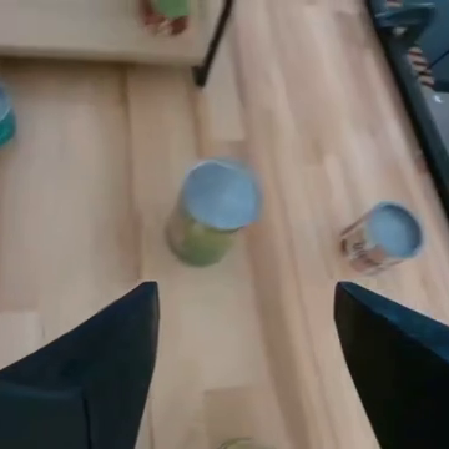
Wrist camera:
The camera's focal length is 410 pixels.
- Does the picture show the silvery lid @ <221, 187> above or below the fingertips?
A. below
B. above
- B. above
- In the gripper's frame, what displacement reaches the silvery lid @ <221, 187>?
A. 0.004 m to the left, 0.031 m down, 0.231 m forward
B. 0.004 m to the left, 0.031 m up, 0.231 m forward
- A. 0.004 m to the left, 0.031 m down, 0.231 m forward
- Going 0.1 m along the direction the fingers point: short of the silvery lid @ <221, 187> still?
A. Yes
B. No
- A. Yes
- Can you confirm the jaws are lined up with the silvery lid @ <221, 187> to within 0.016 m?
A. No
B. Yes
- A. No
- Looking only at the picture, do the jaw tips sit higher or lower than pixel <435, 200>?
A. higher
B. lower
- B. lower
